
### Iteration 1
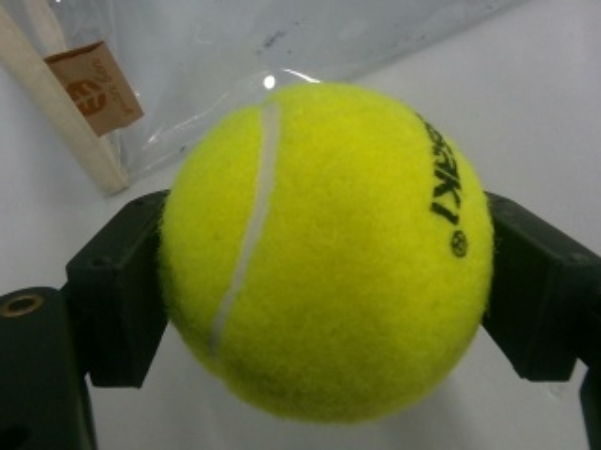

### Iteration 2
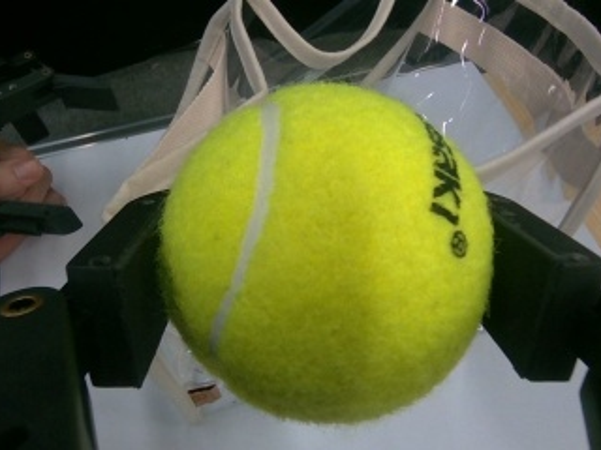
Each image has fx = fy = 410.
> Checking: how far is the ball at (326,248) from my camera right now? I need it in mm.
about 65 millimetres
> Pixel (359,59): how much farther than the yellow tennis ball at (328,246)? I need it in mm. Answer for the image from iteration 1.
about 110 millimetres
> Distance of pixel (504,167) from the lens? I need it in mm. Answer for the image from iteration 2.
about 140 millimetres
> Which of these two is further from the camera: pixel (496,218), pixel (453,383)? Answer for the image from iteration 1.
pixel (453,383)
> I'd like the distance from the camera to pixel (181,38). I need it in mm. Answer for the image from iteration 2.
about 1201 millimetres
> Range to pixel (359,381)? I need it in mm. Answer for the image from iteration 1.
about 65 millimetres
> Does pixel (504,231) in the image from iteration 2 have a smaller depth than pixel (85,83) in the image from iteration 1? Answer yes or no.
yes
